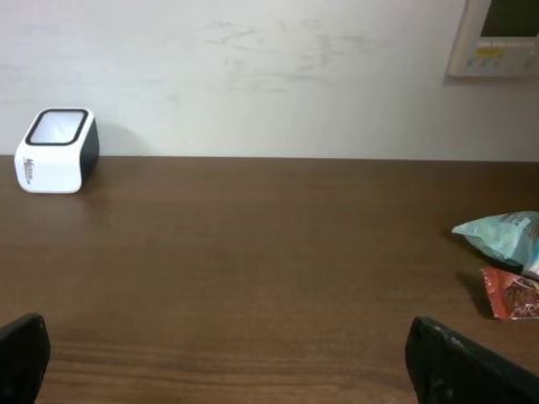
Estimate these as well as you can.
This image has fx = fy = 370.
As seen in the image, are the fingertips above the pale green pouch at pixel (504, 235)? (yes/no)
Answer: no
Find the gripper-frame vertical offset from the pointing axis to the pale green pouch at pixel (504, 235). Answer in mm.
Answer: 117mm down
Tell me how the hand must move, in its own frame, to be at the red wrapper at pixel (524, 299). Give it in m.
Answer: 0.257m to the right, 0.136m down and 0.179m forward
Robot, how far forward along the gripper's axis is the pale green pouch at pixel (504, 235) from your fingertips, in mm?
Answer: 257mm
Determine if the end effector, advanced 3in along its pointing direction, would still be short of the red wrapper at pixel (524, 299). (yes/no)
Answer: yes
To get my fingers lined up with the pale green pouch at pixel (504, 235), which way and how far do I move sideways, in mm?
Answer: 288mm to the right
